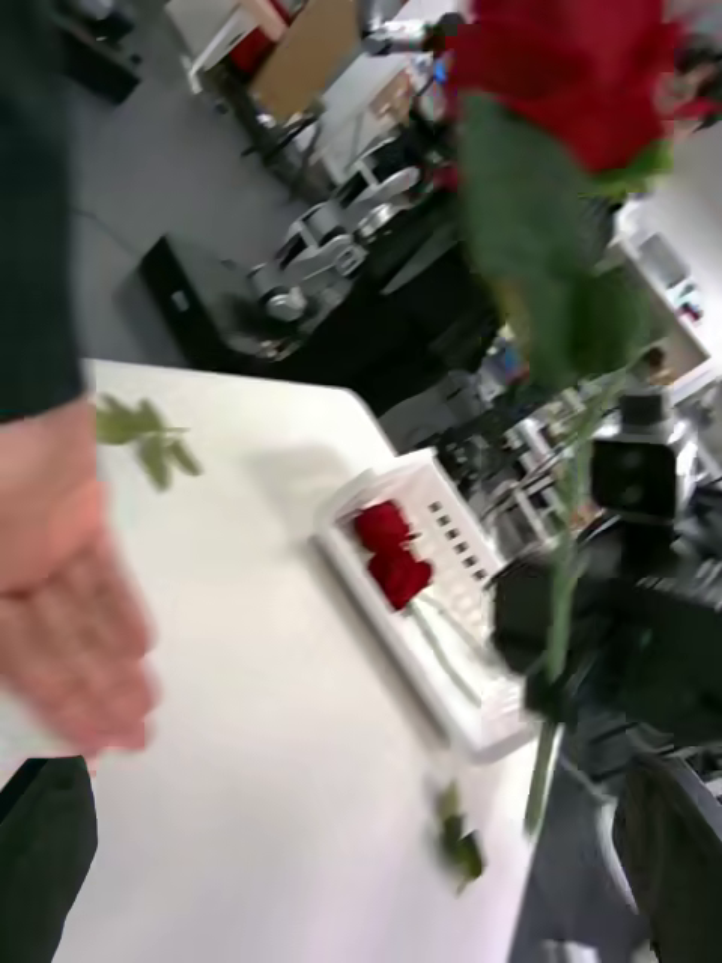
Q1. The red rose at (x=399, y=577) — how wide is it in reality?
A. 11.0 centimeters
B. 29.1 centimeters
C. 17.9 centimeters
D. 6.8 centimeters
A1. D. 6.8 centimeters

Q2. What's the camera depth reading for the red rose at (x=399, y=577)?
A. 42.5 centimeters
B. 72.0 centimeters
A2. B. 72.0 centimeters

